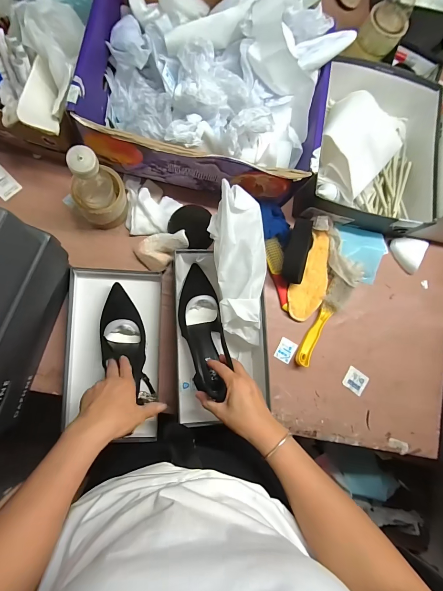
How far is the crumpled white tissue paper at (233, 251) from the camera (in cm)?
50.2
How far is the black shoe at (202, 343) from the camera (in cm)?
53.6
